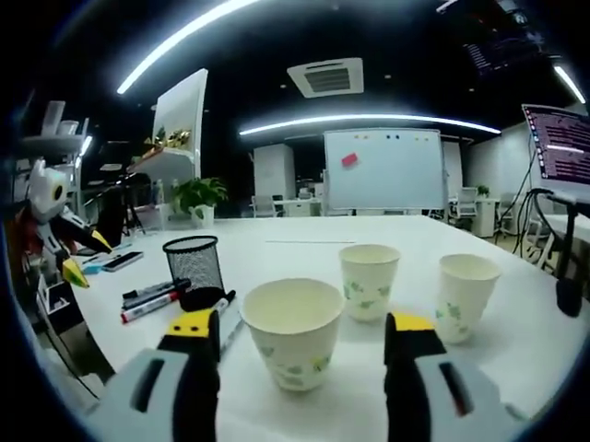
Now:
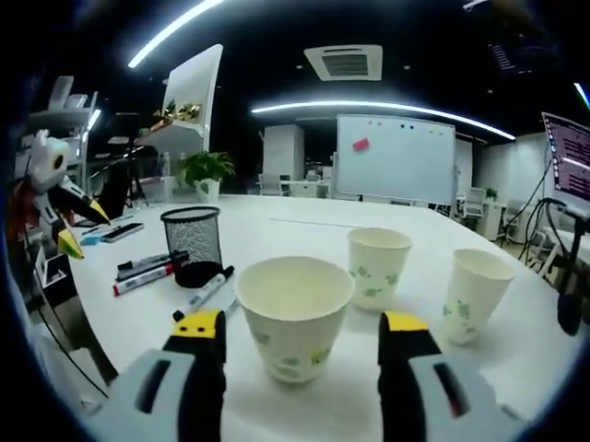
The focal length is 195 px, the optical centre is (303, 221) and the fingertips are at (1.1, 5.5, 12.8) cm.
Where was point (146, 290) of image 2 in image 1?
[153, 317]
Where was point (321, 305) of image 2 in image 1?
[316, 319]
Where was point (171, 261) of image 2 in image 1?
[175, 289]
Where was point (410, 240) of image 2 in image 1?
[398, 253]
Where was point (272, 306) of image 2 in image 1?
[273, 323]
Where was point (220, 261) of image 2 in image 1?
[222, 286]
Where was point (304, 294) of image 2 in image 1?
[302, 311]
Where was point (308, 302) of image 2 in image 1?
[305, 317]
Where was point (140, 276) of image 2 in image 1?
[146, 304]
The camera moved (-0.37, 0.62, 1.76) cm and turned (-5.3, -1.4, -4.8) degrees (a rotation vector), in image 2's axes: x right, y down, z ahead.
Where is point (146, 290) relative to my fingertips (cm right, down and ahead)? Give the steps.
In image 1: (153, 317)
Lens distortion: too large to triangulate
Depth by eye ≈ 19.1 cm
Right of the camera ≈ -21.9 cm
Down from the camera ≈ 9.6 cm
Offset = (right, down, depth) - fingertips = (-21.9, 9.6, 19.1) - (1.1, 5.5, 12.8) = (-23.0, 4.1, 6.3) cm
If I closed now, would that point be between the fingertips? no
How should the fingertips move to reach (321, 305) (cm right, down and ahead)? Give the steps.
In image 1: (316, 319)
Lens distortion: small
Without the rotation = (316, 319) rotated by (5.3, 1.4, 4.8) degrees = (313, 298)
Disparity in x = 313 - 321 = -8 px, too small to triangulate
Depth by eye ≈ 13.4 cm
Right of the camera ≈ 1.3 cm
Down from the camera ≈ 6.2 cm
Offset = (right, down, depth) - fingertips = (1.3, 6.2, 13.4) - (1.1, 5.5, 12.8) = (0.2, 0.7, 0.6) cm
If I closed now, would that point be between the fingertips? maybe
